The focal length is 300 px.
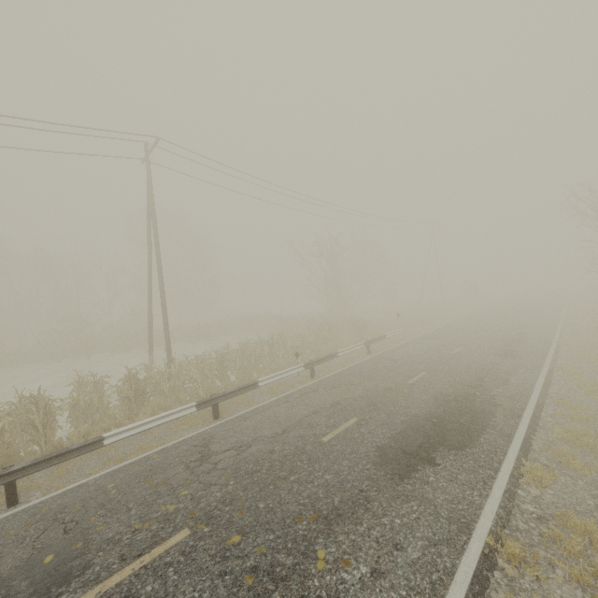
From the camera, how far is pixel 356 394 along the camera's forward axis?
10.5m

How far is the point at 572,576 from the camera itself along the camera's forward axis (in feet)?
13.0

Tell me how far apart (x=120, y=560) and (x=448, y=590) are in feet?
15.5

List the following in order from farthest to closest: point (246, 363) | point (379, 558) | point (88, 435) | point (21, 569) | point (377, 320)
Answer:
point (377, 320) > point (246, 363) > point (88, 435) > point (21, 569) > point (379, 558)

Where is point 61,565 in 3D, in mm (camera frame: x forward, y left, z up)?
(4586, 3647, -4092)

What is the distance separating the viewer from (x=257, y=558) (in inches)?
174

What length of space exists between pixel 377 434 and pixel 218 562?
4584 mm

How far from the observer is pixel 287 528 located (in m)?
4.92

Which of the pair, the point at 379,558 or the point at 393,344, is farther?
the point at 393,344

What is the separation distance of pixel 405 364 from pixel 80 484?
12062 mm

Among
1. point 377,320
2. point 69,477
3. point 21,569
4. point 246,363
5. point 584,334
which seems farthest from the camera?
point 377,320

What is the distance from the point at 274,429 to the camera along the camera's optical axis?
335 inches

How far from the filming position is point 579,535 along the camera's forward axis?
4578mm

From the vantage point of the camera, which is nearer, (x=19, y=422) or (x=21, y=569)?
(x=21, y=569)

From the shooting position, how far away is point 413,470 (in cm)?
618

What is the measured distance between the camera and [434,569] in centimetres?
411

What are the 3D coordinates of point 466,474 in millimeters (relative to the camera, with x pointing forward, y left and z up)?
(5980, -3355, -3504)

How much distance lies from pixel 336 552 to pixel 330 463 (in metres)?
2.16

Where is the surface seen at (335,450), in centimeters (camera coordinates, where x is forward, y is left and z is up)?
(708, -87, -359)

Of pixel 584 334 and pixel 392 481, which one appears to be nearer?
pixel 392 481

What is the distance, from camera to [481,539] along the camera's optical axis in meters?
4.53
